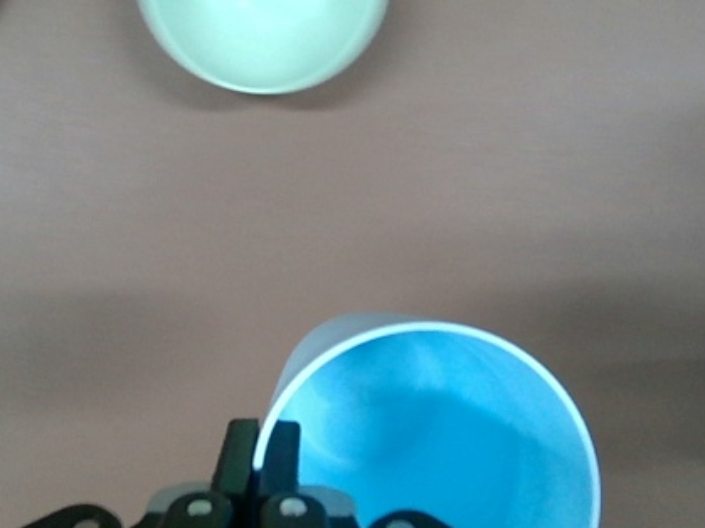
I want to know how far pixel <379, 370> is from the camera.
A. 22.3 centimeters B. 11.0 centimeters
Answer: A
How far away does pixel <439, 365> sit from the point where this was shot?
A. 13.9 centimeters B. 9.0 centimeters C. 21.5 centimeters
Answer: C
Can you tell how far pixel <616, 232> is from the camera?
A. 44.9 centimeters B. 85.2 centimeters
Answer: A
Is the separation between pixel <49, 274> and the camera under 98 centimeters?
A. Yes B. No
Answer: A
